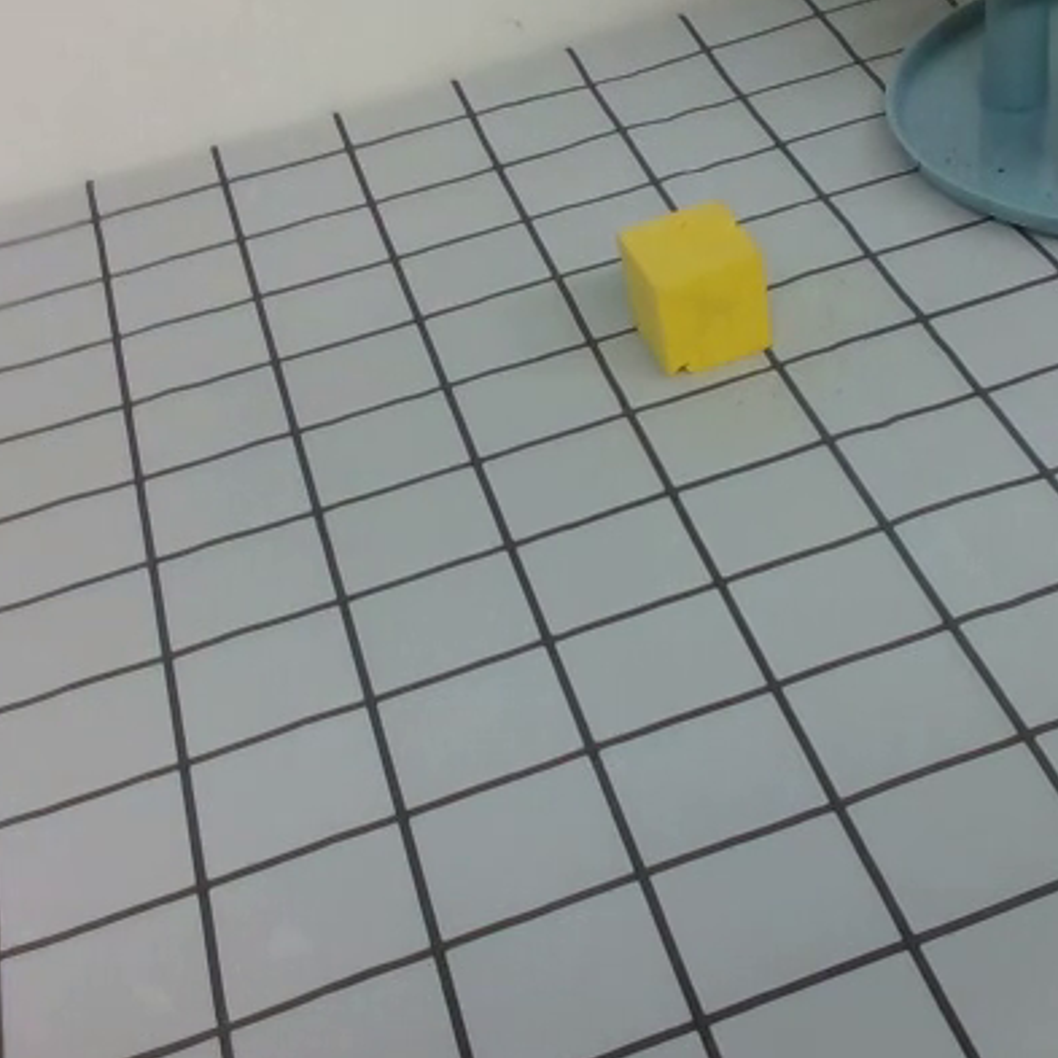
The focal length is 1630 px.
Compared to 2 cm, is the yellow block at [695, 265] wider? Answer yes or no. yes
Could you estimate how far the yellow block at [695, 265] is from the camera? I need it in cm. Roughly is fine. 48 cm
